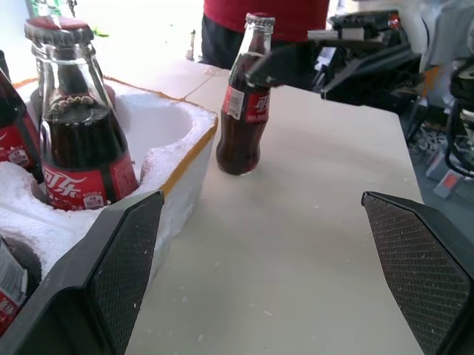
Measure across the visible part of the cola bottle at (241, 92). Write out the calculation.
Physical size ≈ 4.5 cm
Endpoints: (226, 91), (268, 96)
Size in the image = √((268 - 226)² + (96 - 91)²) = 42 px
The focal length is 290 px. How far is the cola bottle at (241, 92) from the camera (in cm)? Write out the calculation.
Distance from the camera = focal length × physical size / size in the image = 290 × 4.5 / 42 = 31.1 cm
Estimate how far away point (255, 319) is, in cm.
22.4
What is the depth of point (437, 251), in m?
0.07
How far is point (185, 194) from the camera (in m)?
0.25
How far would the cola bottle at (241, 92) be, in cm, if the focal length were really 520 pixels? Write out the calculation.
Distance from the camera = focal length × physical size / size in the image = 520 × 4.5 / 42 = 55.7 cm
